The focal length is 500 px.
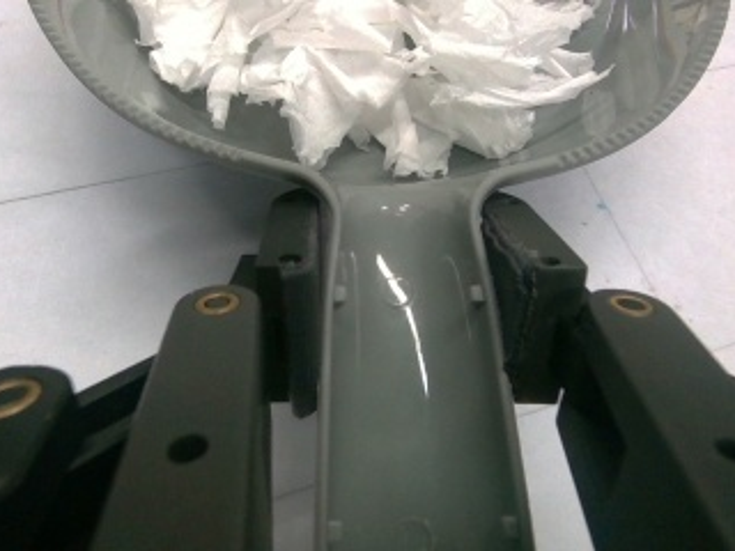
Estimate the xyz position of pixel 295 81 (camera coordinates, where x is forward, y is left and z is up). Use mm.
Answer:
(106, 15, 41)

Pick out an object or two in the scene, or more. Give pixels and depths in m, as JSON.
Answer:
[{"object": "paper scraps", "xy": [370, 70], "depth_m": 0.108}]

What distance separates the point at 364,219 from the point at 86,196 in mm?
86

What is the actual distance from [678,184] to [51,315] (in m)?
0.183

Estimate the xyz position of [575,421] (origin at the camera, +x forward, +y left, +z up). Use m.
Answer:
(0.075, -0.031, -0.022)

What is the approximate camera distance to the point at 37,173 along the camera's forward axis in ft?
0.447

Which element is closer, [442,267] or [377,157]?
[442,267]

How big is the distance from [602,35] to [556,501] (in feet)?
0.364

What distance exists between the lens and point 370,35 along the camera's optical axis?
0.107 m

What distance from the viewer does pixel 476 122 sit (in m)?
0.110

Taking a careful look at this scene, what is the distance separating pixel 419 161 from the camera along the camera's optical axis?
0.111 metres

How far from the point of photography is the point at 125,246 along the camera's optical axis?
0.130m

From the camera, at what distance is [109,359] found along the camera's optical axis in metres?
0.118

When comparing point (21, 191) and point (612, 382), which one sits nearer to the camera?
point (612, 382)

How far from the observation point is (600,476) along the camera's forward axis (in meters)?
0.067

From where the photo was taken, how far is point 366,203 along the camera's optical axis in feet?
0.320

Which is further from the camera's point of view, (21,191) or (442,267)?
(21,191)

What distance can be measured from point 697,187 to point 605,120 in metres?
0.074
